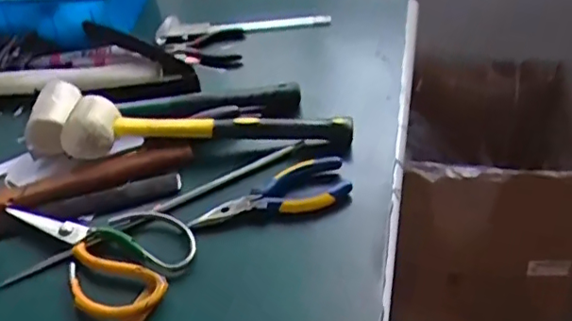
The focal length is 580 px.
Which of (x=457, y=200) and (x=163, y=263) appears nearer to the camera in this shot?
(x=163, y=263)

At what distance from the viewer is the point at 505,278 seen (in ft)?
3.943

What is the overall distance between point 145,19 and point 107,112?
324mm

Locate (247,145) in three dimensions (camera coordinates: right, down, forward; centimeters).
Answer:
(-3.9, -1.5, 60.2)

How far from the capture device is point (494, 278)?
47.22 inches

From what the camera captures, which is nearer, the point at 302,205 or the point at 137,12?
the point at 302,205

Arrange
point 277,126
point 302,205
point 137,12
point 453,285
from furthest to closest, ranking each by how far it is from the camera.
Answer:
point 453,285, point 137,12, point 277,126, point 302,205

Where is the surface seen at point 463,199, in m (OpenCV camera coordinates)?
(0.324, 0.071, 1.060)

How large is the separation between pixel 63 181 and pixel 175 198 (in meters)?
0.111

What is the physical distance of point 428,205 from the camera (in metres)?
1.093

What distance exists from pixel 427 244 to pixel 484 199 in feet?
0.531

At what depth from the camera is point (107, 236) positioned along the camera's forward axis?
20.13 inches

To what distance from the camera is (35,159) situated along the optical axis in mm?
623

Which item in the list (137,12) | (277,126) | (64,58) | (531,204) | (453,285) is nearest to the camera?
(277,126)

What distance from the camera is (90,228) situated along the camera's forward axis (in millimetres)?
516

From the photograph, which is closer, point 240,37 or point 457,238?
point 240,37

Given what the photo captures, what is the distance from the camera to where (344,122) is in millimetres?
588

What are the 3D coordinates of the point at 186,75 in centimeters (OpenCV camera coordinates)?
(-11.8, -10.1, 69.0)

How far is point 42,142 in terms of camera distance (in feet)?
1.977

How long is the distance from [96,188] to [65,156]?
0.056 meters

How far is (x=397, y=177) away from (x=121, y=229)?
0.262 meters

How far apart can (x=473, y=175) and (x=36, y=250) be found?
0.737 meters

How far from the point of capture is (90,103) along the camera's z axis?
1.843ft
